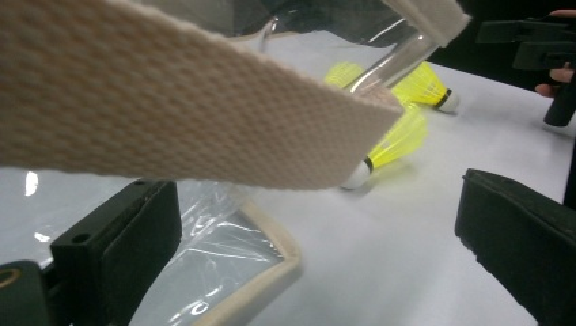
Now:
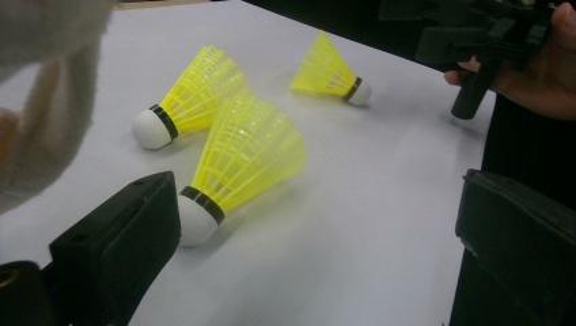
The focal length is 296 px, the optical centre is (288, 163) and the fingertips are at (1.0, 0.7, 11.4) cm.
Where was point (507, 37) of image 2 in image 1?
out of view
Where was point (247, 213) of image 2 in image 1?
[380, 176]
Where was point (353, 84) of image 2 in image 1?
[445, 94]
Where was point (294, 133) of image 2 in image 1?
[420, 117]
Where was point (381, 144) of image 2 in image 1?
[474, 141]
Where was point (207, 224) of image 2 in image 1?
[365, 172]
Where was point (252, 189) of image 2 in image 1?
[391, 154]
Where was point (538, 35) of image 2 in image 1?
out of view
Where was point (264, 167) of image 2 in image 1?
[402, 137]
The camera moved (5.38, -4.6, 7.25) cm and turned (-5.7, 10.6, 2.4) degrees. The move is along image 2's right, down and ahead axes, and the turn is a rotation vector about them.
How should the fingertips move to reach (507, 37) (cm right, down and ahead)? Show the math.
Same point in image 1: out of view, so can't triangulate
Estimated depth ≈ 20.8 cm
Right of the camera ≈ 15.6 cm
Down from the camera ≈ -9.0 cm
Offset = (right, down, depth) − fingertips = (15.6, -9.0, 20.8) − (1.0, 0.7, 11.4) = (14.6, -9.7, 9.4) cm
If I closed now, would that point be between the fingertips? no
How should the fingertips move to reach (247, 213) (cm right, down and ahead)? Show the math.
Same point in image 1: (380, 176)
Lens distortion: small
Corrected for the turn = (380, 176) rotated by (5.7, -10.6, -2.4) degrees = (322, 144)
Shift in x = 322 − 247 = 75 px
Pixels from centre = 322 − 288 = 34 px
Depth = (focal length × move right − pixels from centre × move ahead) / shift = (296 × 5.38 − 34 × 7.25) / 75 = (1592.48 − 246.5) / 75 = 1345.98 / 75 = 17.9 cm
Right of the camera = (x − centre x) × depth / focal length = (247 − 288) × 17.9 / 296 = -2.5 cm
Down from the camera = (y − centre y) × depth / focal length = (213 − 163) × 17.9 / 296 = 3.0 cm
Offset = (right, down, depth) − fingertips = (-2.5, 3.0, 17.9) − (1.0, 0.7, 11.4) = (-3.5, 2.3, 6.5) cm
If I closed now, would that point be between the fingertips? no
